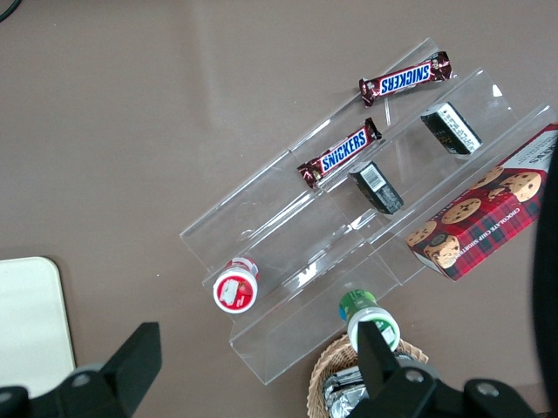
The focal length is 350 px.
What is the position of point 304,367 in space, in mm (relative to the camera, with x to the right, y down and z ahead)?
(36, 289, 622)

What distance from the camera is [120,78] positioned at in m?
0.565

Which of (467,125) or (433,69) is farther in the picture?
(433,69)

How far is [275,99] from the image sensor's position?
574 millimetres

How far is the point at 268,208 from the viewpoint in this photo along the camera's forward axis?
23.08 inches

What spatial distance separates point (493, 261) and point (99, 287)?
681mm

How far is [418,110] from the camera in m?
0.567

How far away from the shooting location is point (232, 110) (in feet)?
1.887

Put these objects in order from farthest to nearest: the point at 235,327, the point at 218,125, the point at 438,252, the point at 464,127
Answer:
the point at 218,125 > the point at 235,327 > the point at 464,127 > the point at 438,252

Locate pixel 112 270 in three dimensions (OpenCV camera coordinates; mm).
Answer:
(-294, 110, 596)

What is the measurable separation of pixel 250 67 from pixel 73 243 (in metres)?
0.420

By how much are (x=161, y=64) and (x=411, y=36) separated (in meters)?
0.409

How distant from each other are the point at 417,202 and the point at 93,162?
52.7cm

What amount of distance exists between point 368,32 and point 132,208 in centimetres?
48.6

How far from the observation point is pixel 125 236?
23.25 inches

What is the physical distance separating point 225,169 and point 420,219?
0.328 m

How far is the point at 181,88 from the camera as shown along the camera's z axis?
0.570 m

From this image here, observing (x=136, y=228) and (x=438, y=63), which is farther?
(x=136, y=228)

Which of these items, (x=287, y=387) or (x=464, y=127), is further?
(x=287, y=387)

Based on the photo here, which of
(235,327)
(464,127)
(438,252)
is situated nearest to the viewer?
(438,252)

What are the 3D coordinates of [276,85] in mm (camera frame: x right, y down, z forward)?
(-12, -200, 572)

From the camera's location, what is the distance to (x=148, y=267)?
596mm

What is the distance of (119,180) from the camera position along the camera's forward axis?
1.904ft
